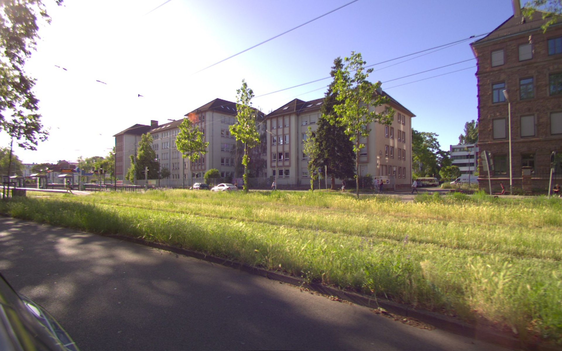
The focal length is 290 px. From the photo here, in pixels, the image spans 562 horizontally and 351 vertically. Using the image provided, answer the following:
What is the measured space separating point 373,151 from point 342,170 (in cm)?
877

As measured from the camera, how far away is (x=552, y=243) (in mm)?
5586

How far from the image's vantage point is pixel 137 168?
78.4 meters

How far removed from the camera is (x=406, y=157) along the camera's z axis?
55.8m

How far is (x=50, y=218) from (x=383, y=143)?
1782 inches

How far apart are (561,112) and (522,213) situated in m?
27.8

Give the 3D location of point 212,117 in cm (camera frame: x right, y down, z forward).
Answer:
(-1457, -1259, 6639)

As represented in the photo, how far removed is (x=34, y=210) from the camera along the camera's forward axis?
1287cm

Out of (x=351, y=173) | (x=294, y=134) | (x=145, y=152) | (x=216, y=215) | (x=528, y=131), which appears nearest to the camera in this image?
(x=216, y=215)

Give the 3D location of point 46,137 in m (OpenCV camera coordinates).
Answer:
(-15.14, -2.40, 19.23)

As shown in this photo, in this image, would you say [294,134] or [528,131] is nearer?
[528,131]

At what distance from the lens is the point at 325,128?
1561 inches

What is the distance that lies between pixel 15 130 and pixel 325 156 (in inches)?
1346

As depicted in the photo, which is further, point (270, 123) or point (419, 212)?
point (270, 123)

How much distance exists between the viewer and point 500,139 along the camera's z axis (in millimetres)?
30989

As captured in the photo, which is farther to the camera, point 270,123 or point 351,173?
point 270,123

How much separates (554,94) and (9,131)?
46.0 meters

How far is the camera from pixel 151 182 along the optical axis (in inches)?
2869

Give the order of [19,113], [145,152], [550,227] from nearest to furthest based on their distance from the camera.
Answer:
[550,227] < [19,113] < [145,152]

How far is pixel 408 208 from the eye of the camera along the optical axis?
12045 millimetres

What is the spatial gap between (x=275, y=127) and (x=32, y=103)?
42542mm

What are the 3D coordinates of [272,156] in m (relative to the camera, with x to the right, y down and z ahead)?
(-0.80, -3.49, 59.21)

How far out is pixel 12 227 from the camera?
9767 mm
